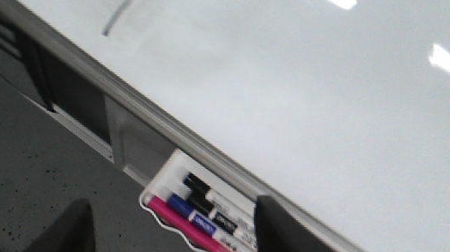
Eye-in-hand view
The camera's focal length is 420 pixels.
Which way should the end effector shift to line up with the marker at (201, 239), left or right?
right
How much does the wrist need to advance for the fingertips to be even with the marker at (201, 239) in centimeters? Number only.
27.9
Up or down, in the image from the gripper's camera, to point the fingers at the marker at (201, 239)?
down
